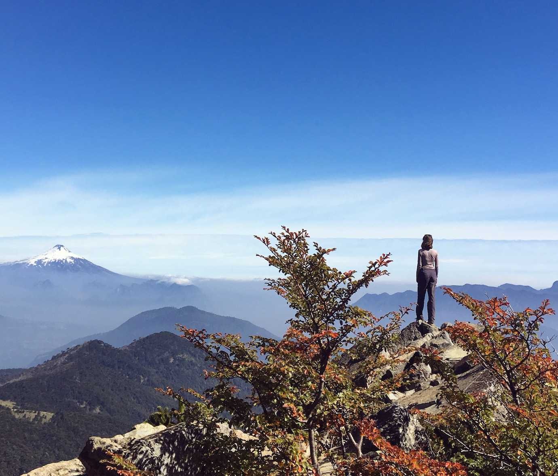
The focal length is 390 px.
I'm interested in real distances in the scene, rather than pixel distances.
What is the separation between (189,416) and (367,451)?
547cm

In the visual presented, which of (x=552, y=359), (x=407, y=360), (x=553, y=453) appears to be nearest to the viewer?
(x=553, y=453)

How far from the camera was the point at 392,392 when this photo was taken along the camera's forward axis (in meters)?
14.9

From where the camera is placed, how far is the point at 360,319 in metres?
6.12

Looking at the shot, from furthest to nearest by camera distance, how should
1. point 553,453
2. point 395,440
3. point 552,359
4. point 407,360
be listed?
point 407,360 > point 395,440 > point 552,359 > point 553,453

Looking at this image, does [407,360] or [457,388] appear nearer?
[457,388]

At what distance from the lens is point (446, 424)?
7.88 metres

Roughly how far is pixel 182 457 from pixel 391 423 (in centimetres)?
548

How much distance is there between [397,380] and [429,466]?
385 cm

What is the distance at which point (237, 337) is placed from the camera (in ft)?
23.9

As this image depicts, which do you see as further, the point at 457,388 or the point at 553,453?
the point at 457,388

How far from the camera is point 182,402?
27.3 ft

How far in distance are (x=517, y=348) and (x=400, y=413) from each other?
14.7ft

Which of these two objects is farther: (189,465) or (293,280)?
(189,465)

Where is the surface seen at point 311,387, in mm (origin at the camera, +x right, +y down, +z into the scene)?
(531, 2470, 6488)

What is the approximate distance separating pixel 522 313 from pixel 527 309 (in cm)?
15

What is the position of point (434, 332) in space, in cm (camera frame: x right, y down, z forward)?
(768, 464, 1939)

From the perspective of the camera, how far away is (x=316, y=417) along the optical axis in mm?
6629

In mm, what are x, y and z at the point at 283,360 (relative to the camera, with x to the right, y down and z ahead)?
(78, 2046, 6543)

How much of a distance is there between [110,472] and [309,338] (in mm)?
5735

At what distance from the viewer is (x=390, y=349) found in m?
16.3

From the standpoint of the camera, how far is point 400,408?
10703 millimetres

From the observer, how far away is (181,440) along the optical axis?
8094 millimetres
